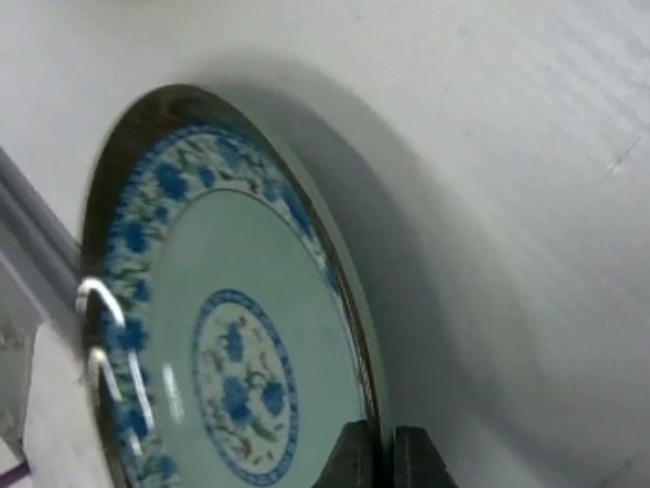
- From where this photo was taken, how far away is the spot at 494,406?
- That's 146 millimeters.
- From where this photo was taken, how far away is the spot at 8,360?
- That's 322 millimeters.
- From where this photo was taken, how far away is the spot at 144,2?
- That's 201 millimeters.
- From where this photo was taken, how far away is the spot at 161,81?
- That's 204 millimeters.
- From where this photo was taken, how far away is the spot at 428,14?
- That's 139 millimeters.
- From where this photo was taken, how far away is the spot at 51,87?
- That's 249 millimeters.
